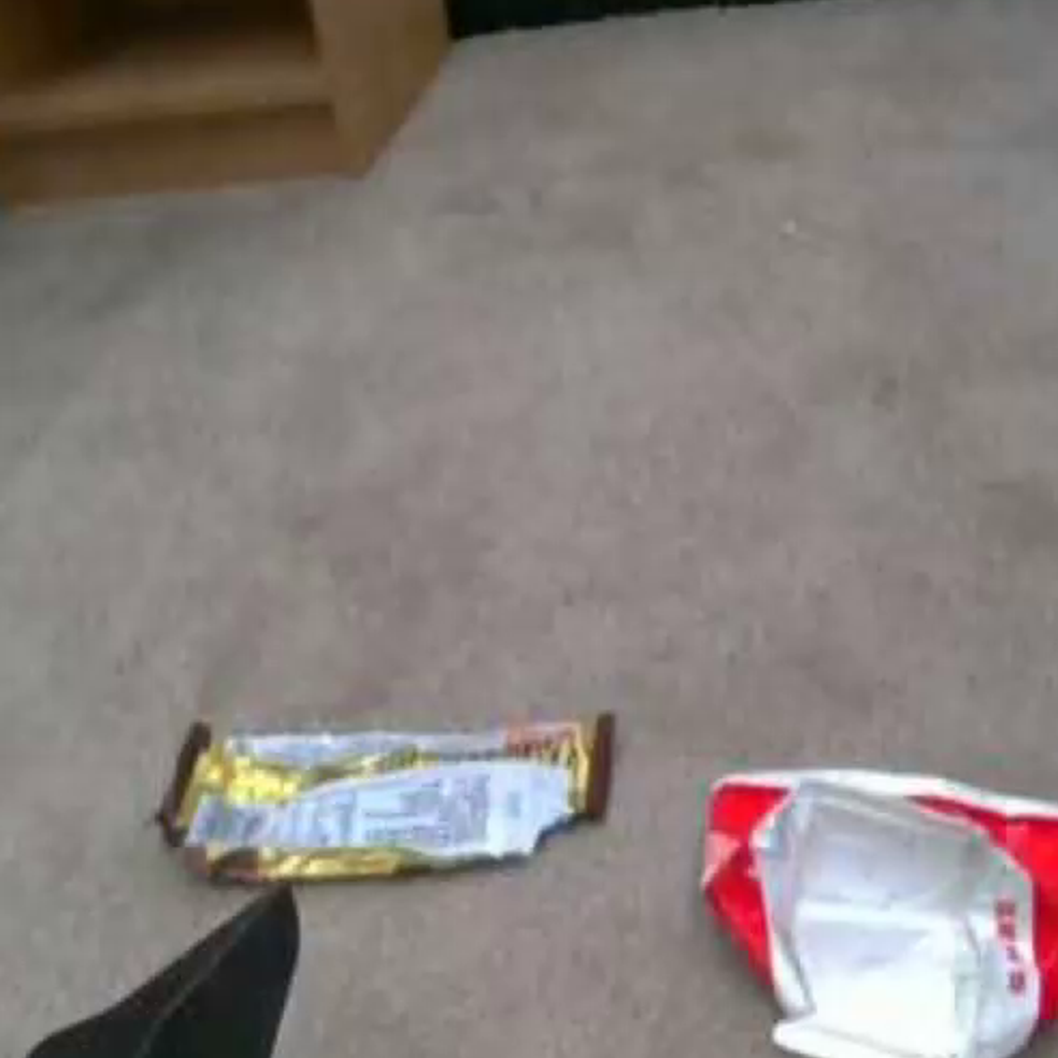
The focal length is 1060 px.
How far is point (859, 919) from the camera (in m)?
0.377
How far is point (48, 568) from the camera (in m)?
0.629
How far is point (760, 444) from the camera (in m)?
0.616
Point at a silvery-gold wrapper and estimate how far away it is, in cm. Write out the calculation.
Position in the image: (377, 803)
Edges: (161, 806), (606, 794)
Apparent span = √((606 − 161)² + (806 − 794)²) = 445 px
Physical span ≈ 20.2 cm
Distance from the camera = focal length × physical span ÷ apparent span = 1060 × 20.2 ÷ 445 = 48.1 cm
